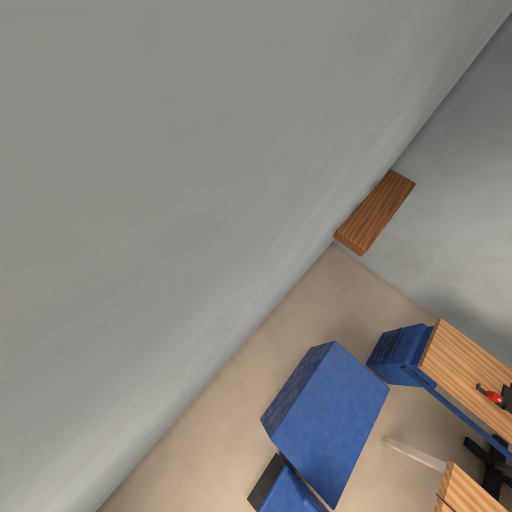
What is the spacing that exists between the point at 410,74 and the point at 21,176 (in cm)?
52.6

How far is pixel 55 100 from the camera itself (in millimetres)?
64

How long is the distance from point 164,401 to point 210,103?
0.772 metres

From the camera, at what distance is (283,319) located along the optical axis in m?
2.341

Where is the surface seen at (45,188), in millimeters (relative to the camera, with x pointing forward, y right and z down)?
(76, -76, -24)

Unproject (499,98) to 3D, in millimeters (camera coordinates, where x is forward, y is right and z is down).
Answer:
(1224, 1425, -922)

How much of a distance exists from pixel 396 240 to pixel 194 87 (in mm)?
2640

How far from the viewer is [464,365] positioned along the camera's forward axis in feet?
5.159

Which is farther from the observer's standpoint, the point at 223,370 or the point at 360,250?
the point at 223,370

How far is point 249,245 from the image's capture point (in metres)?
0.291

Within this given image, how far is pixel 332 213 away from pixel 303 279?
1.890 m

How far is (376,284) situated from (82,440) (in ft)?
9.734

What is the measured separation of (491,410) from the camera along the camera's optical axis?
1.446 m

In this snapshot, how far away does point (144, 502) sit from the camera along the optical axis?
1.587 m

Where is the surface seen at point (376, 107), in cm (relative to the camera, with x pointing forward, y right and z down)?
(32.8, 18.9, -23.3)

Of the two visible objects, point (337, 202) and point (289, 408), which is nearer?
point (337, 202)

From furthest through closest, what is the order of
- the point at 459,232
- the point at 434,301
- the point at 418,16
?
the point at 434,301, the point at 459,232, the point at 418,16

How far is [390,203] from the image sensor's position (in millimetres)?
1549

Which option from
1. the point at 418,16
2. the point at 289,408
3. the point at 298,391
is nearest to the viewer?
the point at 418,16

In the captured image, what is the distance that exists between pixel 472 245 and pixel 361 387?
1.529m

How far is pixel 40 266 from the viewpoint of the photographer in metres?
0.092

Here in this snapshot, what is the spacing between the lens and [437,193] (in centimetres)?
172.4

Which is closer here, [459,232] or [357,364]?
[357,364]
